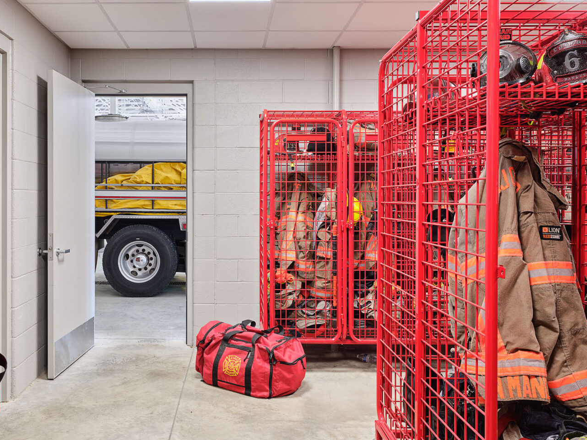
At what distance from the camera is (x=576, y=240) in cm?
175

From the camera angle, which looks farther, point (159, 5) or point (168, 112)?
point (168, 112)

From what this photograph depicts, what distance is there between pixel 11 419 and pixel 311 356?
2087 mm

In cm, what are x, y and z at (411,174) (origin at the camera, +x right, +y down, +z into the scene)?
(49, -19, 191)

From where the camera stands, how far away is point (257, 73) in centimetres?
407

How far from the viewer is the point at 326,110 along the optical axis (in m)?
3.98

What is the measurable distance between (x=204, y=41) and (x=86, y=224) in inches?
72.0

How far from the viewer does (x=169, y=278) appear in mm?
6040

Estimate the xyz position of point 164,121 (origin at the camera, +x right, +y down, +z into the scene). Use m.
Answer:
(-1.70, -1.29, 6.10)

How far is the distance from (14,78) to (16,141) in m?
0.41

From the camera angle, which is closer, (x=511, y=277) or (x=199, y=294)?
(x=511, y=277)

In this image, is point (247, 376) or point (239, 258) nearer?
point (247, 376)

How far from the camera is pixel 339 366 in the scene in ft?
11.8

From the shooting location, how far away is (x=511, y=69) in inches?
54.2

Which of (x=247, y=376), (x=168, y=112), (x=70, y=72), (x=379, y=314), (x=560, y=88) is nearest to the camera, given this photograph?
(x=560, y=88)

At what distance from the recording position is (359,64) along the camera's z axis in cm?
409

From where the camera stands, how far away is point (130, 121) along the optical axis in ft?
19.8

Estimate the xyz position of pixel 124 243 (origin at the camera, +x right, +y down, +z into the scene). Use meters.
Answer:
(-2.13, 0.30, 5.90)

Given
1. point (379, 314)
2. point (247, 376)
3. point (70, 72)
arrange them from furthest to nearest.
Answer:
point (70, 72), point (247, 376), point (379, 314)

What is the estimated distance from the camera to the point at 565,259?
57.6 inches

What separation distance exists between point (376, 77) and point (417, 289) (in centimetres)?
289

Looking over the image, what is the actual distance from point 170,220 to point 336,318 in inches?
129

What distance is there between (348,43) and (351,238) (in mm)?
1726
